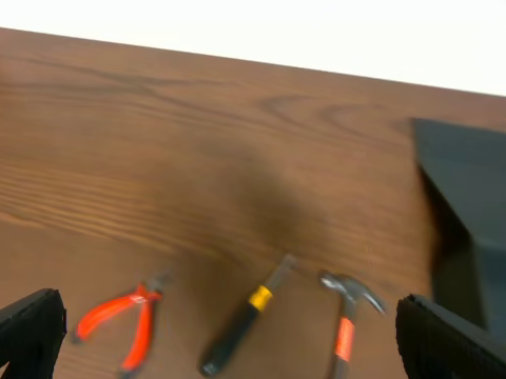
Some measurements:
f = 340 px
Looking from the bottom of the picture upward, is the pliers near [147, 294] seen later than the screwdriver near [219, 353]?
Answer:
yes
If the picture were flipped upside down, would the screwdriver near [219, 353] be above the pliers near [147, 294]?
Answer:
yes
